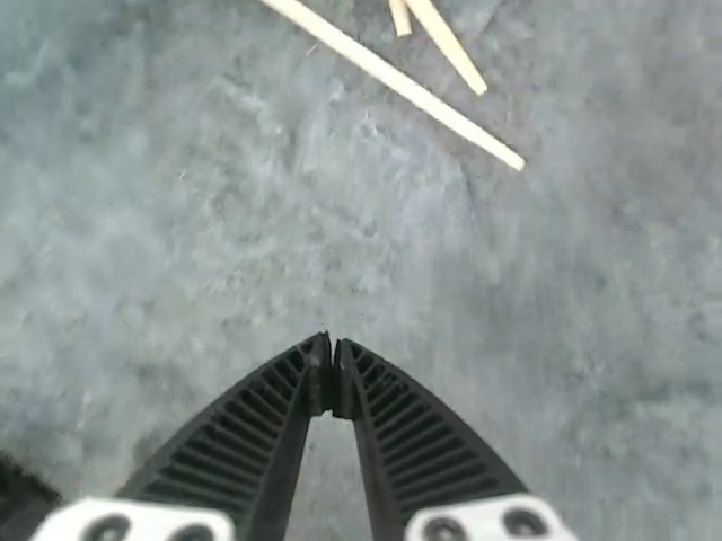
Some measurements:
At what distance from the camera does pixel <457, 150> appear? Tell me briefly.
Somewhere near 6.9 in.
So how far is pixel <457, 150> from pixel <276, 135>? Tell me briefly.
Roughly 2.4 in.
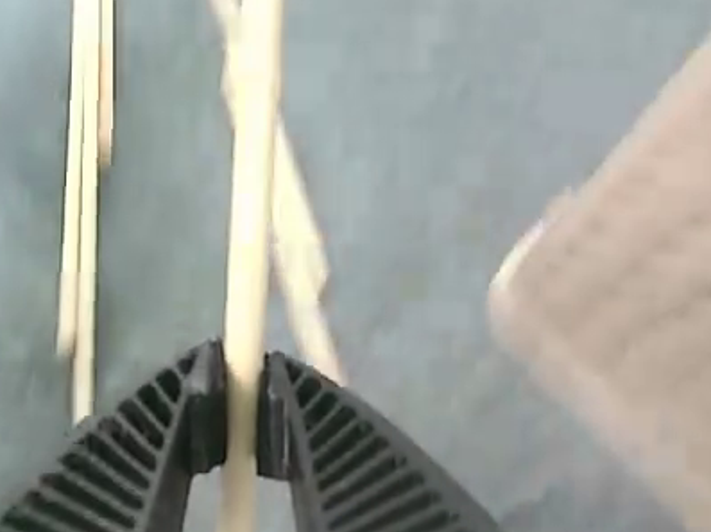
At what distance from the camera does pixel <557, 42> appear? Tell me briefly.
Somewhere near 15.4 in.
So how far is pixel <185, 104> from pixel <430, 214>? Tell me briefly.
Roughly 4.5 in.
